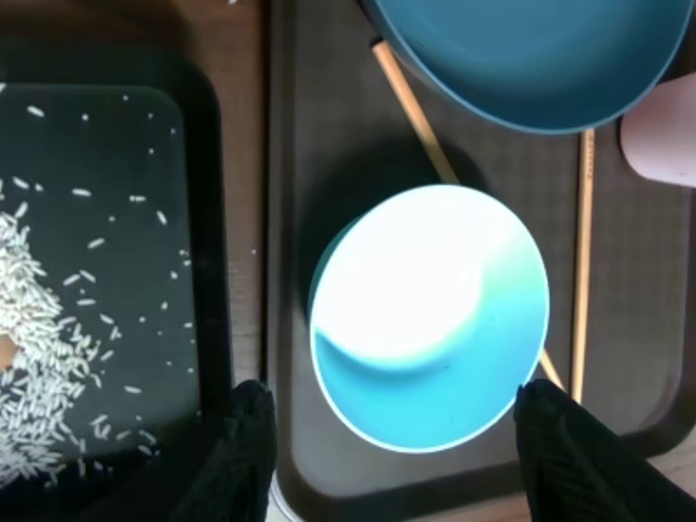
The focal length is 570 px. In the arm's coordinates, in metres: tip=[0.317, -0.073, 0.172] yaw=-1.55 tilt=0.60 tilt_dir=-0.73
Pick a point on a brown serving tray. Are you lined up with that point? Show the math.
Brown serving tray: pixel (346, 156)
Going straight down, the gripper lands at: (226, 272)
Offset right in the picture ≈ 0.059 m
Offset up in the picture ≈ 0.053 m
Picture right, in the arm's axes = (cos(yaw), sin(yaw)) = (cos(-1.55), sin(-1.55)) = (0.021, -1.000)
Picture up, in the arm's axes = (-sin(yaw), cos(yaw)) = (1.000, 0.021)
Move = offset right * picture right + offset up * picture up = 0.059 * (0.021, -1.000) + 0.053 * (1.000, 0.021) = (0.054, -0.058) m
Goal = tip + move = (0.317, -0.073) + (0.054, -0.058) = (0.371, -0.131) m
Distance to move = sqrt(0.054^2 + (-0.058)^2) = 0.079 m
Lined up (within 0.02 m)? 0.079 >= 0.02, so no
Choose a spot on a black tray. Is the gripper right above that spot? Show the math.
Black tray: pixel (117, 84)
Going straight down, the gripper lands at: (226, 272)
Offset right in the picture ≈ -0.043 m
Offset up in the picture ≈ 0.080 m
Picture right, in the arm's axes = (cos(yaw), sin(yaw)) = (cos(-1.55), sin(-1.55)) = (0.021, -1.000)
Picture up, in the arm's axes = (-sin(yaw), cos(yaw)) = (1.000, 0.021)
Move = offset right * picture right + offset up * picture up = -0.043 * (0.021, -1.000) + 0.080 * (1.000, 0.021) = (0.079, 0.045) m
Goal = tip + move = (0.317, -0.073) + (0.079, 0.045) = (0.396, -0.028) m
Distance to move = sqrt(0.079^2 + 0.045^2) = 0.091 m
Lined up (within 0.02 m)? 0.091 >= 0.02, so no
